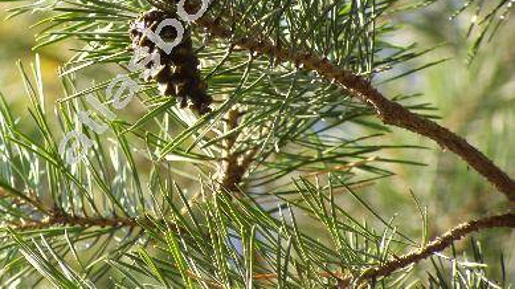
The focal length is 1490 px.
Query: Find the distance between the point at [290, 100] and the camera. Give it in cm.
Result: 54.9
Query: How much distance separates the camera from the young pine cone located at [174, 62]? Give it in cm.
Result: 53.6
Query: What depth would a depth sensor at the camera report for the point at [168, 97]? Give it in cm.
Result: 55.2
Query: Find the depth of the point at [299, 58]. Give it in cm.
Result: 54.7
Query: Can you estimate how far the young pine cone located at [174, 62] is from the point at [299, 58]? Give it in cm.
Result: 4.7
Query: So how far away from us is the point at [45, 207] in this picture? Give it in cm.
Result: 62.9
